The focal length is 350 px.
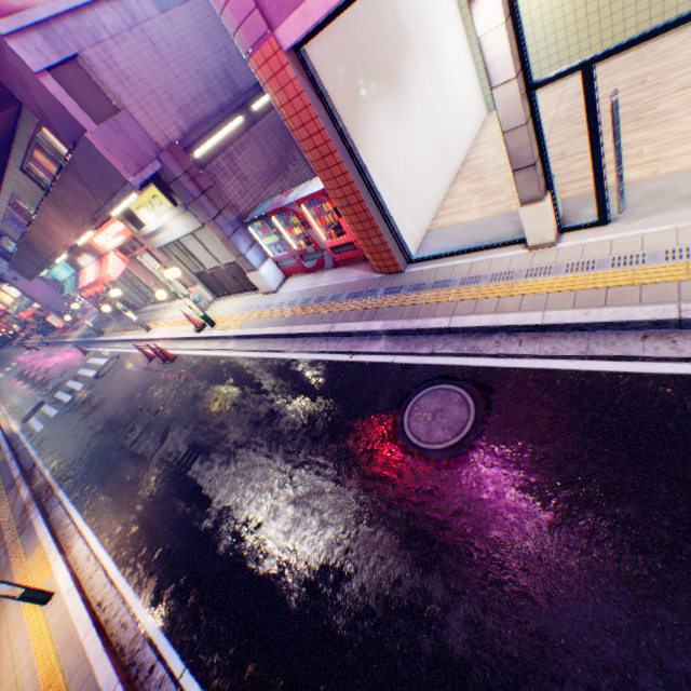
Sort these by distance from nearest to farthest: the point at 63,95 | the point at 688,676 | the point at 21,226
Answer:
the point at 688,676, the point at 63,95, the point at 21,226

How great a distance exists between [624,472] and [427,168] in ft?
24.2

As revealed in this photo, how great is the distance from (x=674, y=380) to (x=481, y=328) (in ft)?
7.53

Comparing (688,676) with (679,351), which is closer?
(688,676)

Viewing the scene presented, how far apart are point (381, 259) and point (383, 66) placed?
12.5 feet

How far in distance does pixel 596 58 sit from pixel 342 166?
3.64m

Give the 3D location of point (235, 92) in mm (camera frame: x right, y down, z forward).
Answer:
(-3080, -7116, 9711)

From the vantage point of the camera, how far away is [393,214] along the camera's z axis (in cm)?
725

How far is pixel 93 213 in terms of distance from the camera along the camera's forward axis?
9.77 m

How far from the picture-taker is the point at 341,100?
6055 millimetres

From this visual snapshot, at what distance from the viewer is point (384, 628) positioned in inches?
142

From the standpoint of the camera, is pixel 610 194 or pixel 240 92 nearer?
pixel 610 194

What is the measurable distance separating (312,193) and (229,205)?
3123 mm

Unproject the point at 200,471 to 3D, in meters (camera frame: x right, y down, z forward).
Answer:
(-2.97, 2.58, 7.07)

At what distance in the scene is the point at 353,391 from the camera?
621cm

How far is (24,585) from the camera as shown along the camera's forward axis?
20.6ft

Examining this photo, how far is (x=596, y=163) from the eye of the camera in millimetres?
4766

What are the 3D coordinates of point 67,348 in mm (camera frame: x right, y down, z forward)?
(-20482, 199, 25453)

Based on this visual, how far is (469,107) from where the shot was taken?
1014cm

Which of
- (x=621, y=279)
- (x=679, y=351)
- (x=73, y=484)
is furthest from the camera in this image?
(x=73, y=484)

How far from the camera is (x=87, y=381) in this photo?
16.3m

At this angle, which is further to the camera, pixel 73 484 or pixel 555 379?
pixel 73 484

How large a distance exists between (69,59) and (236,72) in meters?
4.18
